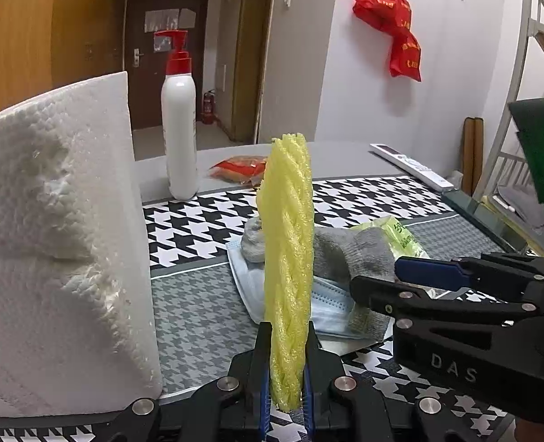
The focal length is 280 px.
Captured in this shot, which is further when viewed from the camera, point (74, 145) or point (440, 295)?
point (440, 295)

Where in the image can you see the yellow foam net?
[288,260]

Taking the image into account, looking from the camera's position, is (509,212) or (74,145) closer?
(74,145)

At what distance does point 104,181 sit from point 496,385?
163mm

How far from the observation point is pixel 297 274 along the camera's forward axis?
0.300ft

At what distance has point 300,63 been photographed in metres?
1.372

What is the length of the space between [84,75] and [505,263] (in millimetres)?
2556

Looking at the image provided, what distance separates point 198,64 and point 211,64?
172mm

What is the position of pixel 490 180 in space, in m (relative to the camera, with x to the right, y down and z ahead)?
(1.178, -0.272, 1.154)

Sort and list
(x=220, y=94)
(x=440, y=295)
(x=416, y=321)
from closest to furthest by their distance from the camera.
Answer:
1. (x=416, y=321)
2. (x=440, y=295)
3. (x=220, y=94)

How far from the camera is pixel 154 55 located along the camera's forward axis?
2.847m

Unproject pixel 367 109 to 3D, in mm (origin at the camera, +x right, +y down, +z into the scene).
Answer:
(509, -626, 1378)

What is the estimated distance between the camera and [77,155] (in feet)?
0.219

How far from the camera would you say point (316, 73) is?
1.253 meters

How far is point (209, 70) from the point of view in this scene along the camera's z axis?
127.30 inches

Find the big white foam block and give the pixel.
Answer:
(31, 251)

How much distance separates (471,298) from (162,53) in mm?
3822

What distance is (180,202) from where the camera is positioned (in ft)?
1.034

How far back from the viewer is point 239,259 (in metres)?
0.221
